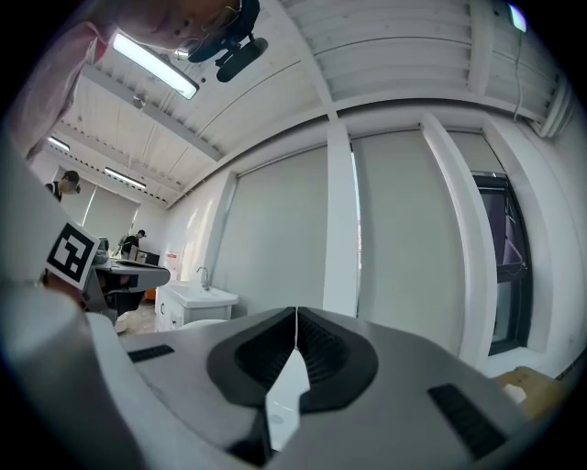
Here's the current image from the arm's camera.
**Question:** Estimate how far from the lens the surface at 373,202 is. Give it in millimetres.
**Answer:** 1014 millimetres

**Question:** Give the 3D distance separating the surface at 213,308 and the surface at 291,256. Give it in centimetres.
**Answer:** 82 centimetres

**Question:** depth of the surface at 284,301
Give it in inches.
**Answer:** 45 inches

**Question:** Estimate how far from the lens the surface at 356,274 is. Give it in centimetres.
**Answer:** 81 centimetres

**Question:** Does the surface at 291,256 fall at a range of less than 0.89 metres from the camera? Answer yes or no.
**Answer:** no

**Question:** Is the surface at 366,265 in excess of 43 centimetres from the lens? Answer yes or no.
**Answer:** yes

